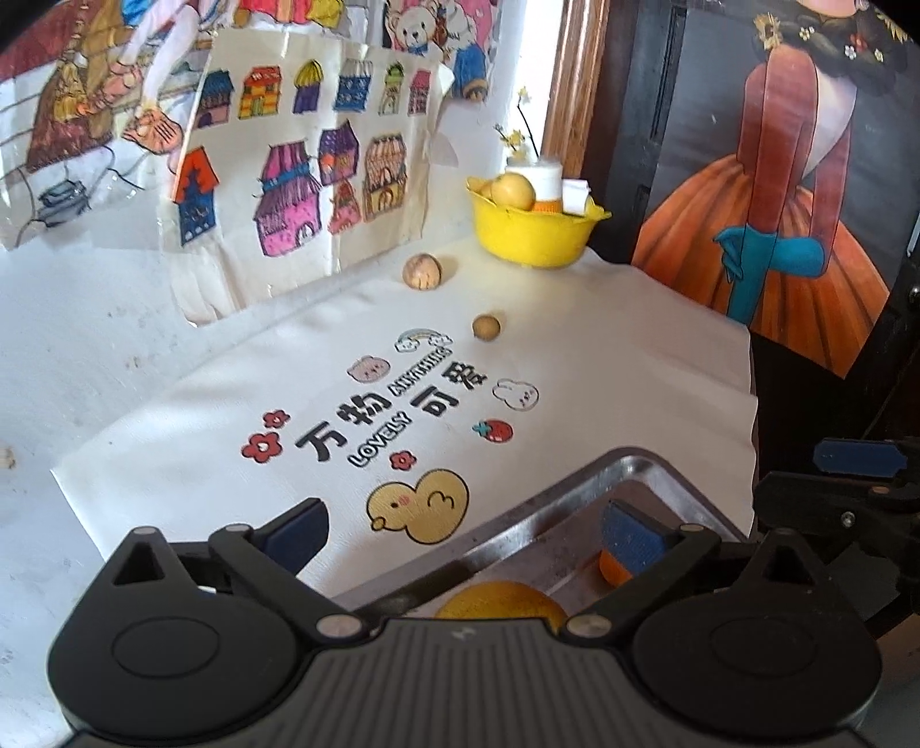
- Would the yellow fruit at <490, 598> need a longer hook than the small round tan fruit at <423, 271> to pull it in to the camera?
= no
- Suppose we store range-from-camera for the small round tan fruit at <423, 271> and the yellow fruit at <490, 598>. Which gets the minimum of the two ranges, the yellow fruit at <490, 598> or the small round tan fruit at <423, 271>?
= the yellow fruit
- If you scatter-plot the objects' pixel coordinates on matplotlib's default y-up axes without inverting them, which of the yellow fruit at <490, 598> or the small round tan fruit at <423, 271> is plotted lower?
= the small round tan fruit
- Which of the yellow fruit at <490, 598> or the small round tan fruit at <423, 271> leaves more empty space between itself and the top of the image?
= the yellow fruit
